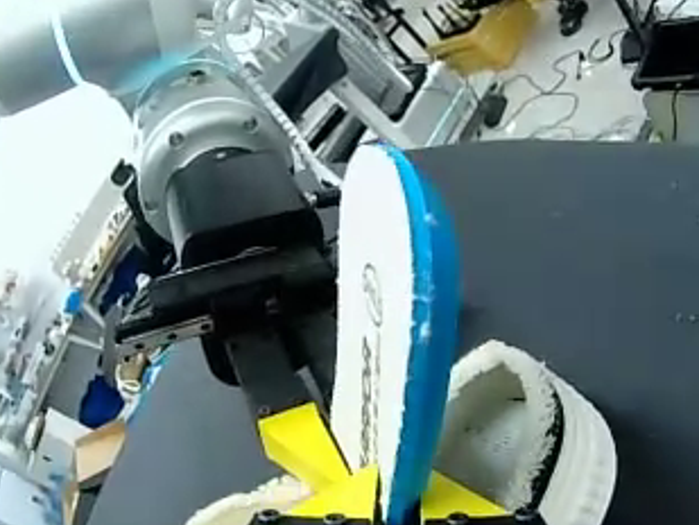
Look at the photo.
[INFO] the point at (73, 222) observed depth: 158.9 in
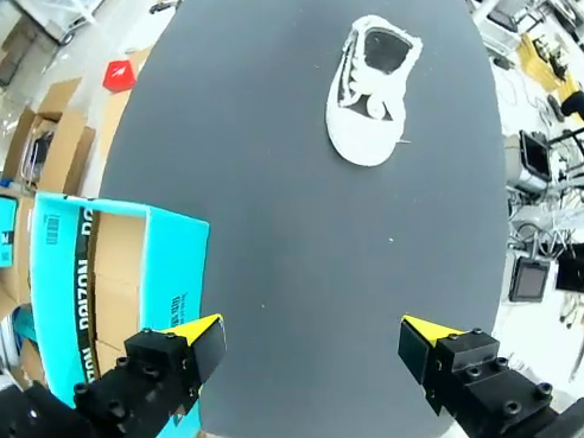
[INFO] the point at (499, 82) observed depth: 44.7 in
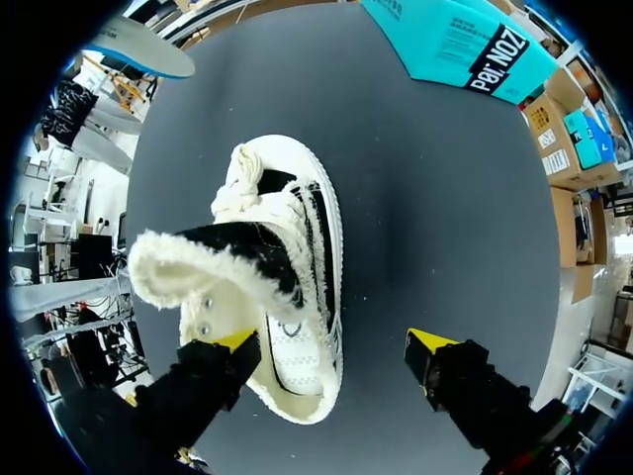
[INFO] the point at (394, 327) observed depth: 7.4 in
